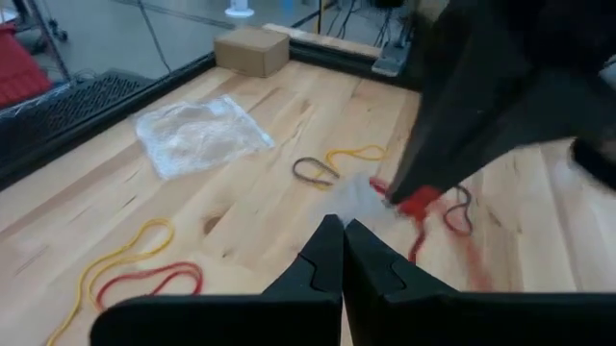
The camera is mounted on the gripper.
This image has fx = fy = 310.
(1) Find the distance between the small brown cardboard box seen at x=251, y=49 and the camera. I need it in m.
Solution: That's 0.558 m.
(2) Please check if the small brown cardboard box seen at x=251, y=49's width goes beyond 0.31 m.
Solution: Nope.
